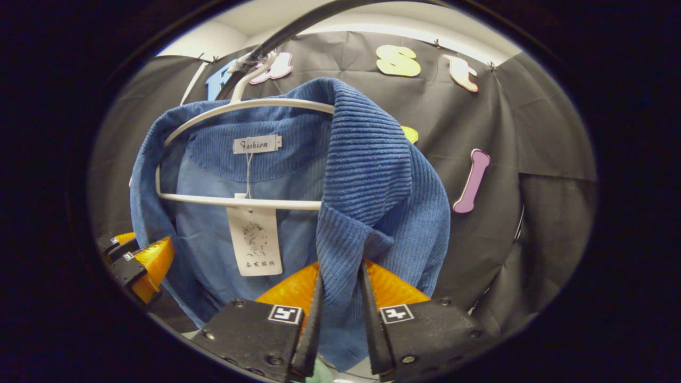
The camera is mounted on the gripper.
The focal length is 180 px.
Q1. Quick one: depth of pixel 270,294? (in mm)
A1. about 78 mm

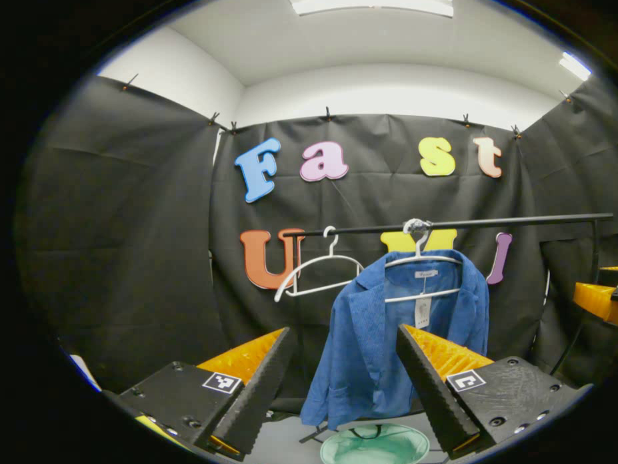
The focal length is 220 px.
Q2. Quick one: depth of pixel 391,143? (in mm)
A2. about 874 mm

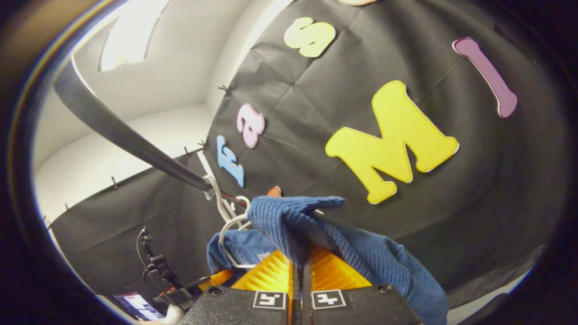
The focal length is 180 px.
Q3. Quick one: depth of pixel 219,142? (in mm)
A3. about 1047 mm

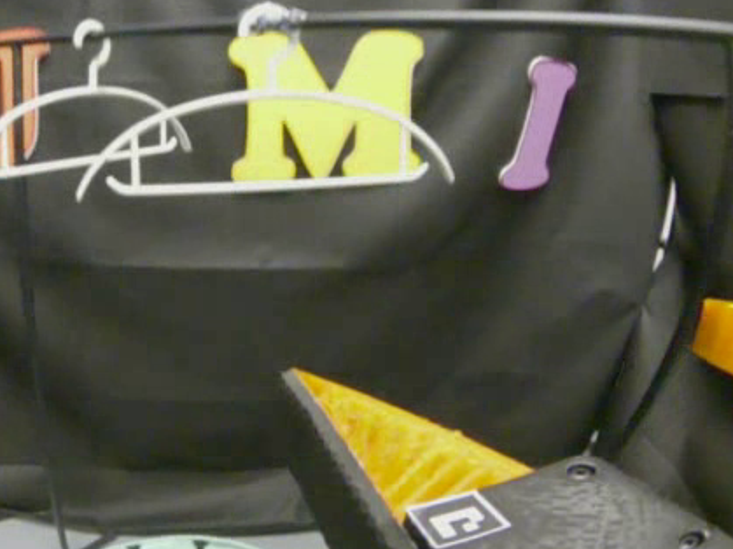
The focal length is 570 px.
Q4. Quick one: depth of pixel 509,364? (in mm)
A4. about 1078 mm

